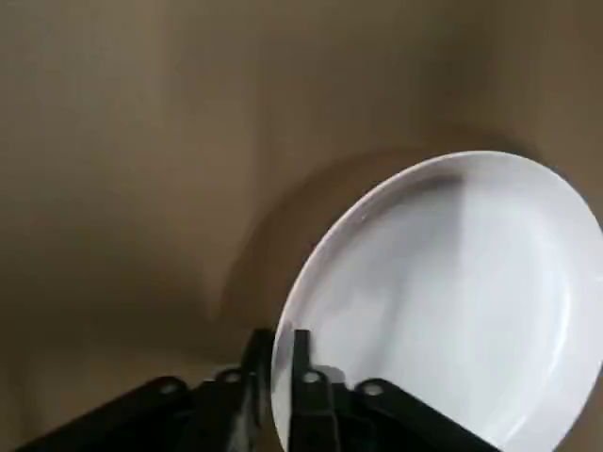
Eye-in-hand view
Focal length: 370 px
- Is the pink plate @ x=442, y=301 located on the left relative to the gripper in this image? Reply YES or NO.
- NO
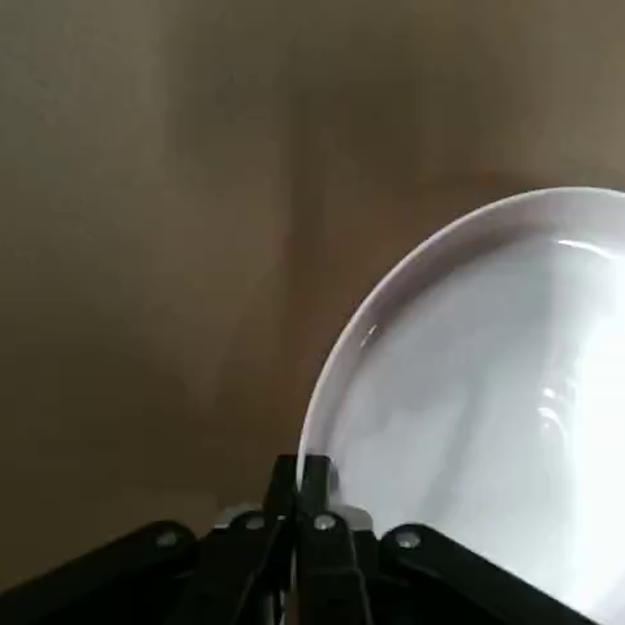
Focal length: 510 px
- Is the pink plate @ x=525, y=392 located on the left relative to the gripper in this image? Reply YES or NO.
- NO
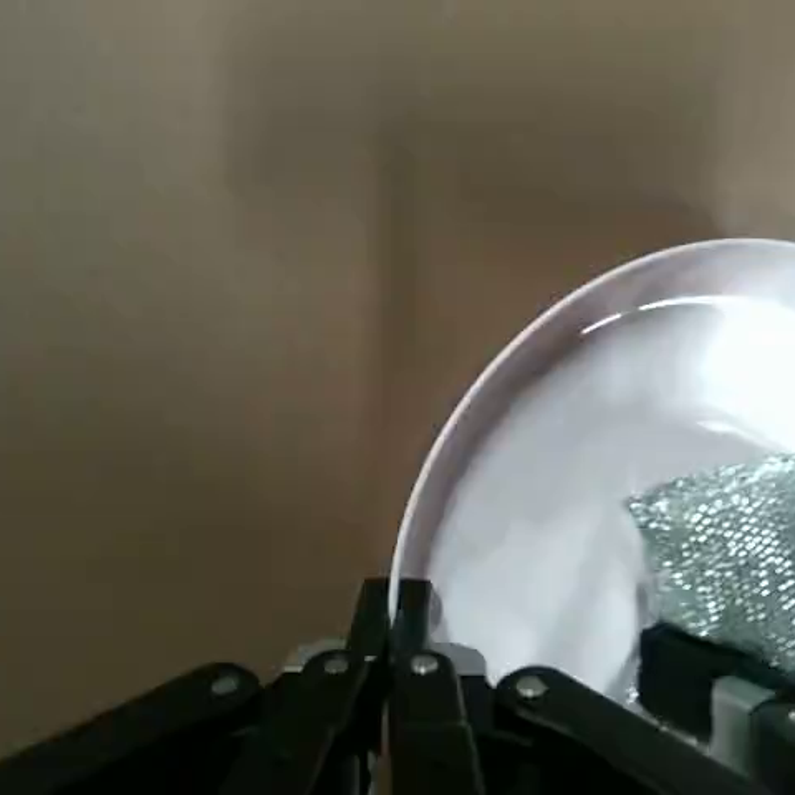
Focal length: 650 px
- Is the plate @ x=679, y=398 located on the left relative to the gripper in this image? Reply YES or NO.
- NO
